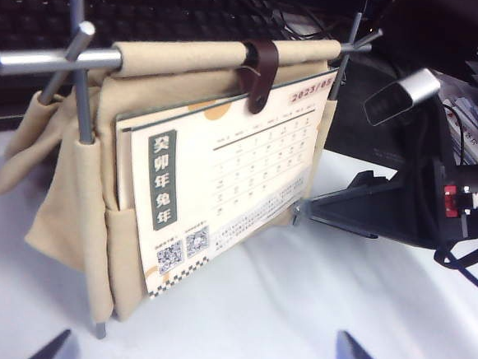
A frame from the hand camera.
How much further along its pointing direction must the tool tip go to reach the level of the calendar? Give it in inches.

4.5 inches

